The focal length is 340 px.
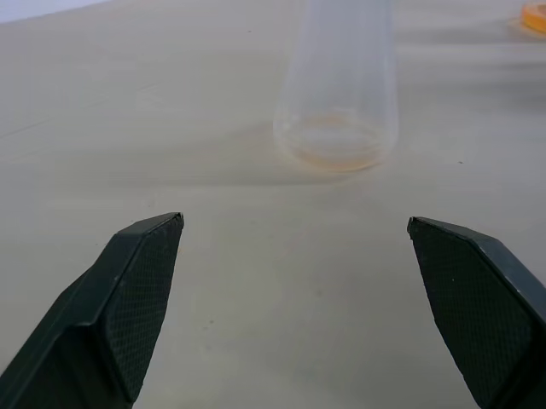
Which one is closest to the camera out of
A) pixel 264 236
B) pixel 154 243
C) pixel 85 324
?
pixel 85 324

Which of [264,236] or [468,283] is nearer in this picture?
[468,283]

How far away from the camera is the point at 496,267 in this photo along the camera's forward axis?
65 millimetres

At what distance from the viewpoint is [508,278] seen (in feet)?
0.207

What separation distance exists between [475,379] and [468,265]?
2.4 centimetres

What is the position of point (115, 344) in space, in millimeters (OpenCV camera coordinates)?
(-28, 25, 59)

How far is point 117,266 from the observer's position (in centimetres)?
6.4

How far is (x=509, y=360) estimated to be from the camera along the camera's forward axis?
0.061 m

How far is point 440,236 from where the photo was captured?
8.4 centimetres

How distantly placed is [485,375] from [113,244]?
0.080 metres

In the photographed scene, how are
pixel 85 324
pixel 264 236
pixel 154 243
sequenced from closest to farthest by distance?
pixel 85 324 < pixel 154 243 < pixel 264 236

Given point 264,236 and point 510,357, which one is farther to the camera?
point 264,236

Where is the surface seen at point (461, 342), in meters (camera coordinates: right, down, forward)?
(0.042, 0.030, 0.074)

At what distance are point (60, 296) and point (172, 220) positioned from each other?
0.037 m

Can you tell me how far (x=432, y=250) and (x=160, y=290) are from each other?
0.070 metres

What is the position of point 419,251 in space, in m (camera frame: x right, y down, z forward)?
(0.042, 0.013, 0.096)

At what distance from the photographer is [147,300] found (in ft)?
0.238

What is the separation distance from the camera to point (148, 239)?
7.3 centimetres

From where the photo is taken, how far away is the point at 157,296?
3.10 inches

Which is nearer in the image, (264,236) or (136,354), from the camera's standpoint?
(136,354)

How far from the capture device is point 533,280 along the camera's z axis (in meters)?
0.063

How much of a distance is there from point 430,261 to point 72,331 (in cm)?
8.3

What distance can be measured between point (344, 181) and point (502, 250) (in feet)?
0.423
